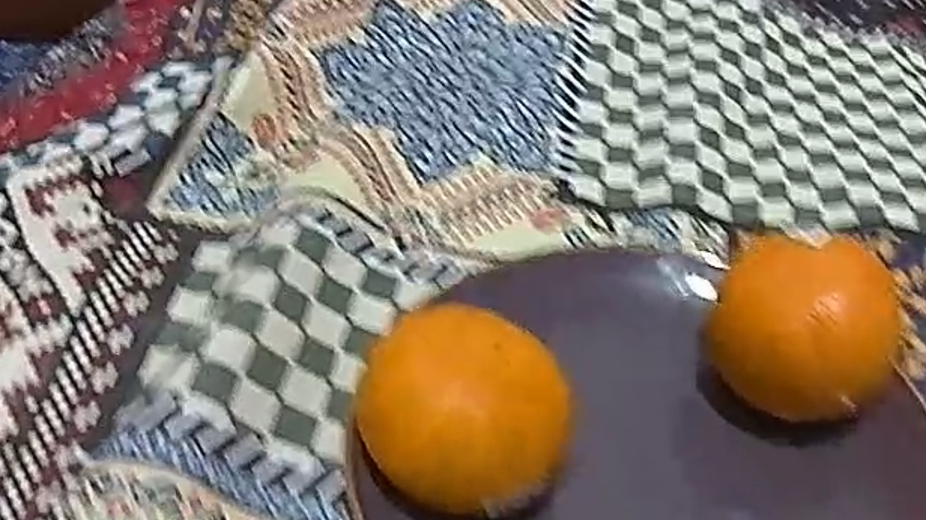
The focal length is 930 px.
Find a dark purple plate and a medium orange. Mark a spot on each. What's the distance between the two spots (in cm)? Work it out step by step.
Dark purple plate: at (678, 486), depth ~ 29.1 cm
Medium orange: at (804, 323), depth ~ 28.4 cm
Offset across the image ~ 6.5 cm
Depth offset = 29.1 - 28.4 = 0.7 cm
Total distance = sqrt(offset across the image**2 + depth offset**2) = sqrt(6.5**2 + 0.7**2) = 6.5 cm
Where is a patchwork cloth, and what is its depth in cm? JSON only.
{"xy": [746, 113], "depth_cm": 45.0}
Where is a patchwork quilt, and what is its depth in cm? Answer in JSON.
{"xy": [18, 329], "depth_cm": 27.8}
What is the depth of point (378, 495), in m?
0.262
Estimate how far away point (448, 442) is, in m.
0.248
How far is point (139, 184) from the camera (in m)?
0.346
